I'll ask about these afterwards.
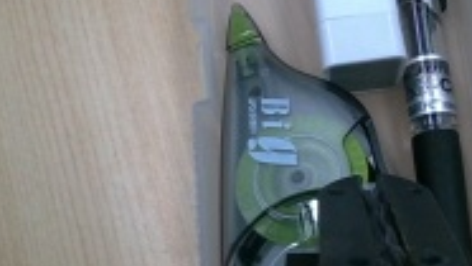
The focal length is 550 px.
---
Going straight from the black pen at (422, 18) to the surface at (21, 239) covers 11.7 centimeters.
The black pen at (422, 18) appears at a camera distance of 13.9 centimeters.
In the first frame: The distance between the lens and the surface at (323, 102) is 12.6 centimeters.
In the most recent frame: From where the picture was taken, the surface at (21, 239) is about 14.9 centimeters away.
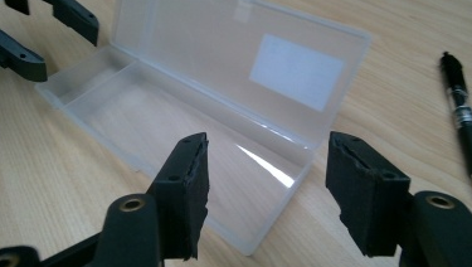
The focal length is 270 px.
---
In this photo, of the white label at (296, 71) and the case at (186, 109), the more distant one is the case.
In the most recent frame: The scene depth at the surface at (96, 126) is 21.6 centimeters.
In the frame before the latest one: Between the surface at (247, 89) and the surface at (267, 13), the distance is 3.6 centimeters.
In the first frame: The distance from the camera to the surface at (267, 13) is 15.9 centimeters.
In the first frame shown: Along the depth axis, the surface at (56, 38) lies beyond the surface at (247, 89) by 3.6 centimeters.
